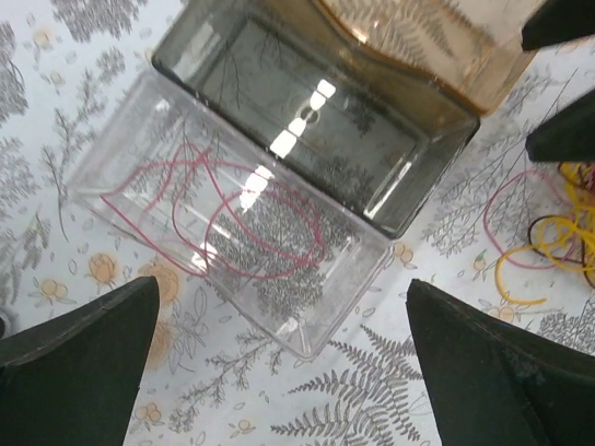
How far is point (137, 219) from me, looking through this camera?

I'd say 0.285m.

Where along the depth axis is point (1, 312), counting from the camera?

Around 0.283m.

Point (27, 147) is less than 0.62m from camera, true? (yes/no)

yes

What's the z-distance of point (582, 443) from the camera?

The depth is 0.063m.

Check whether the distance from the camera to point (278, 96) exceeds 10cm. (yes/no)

yes

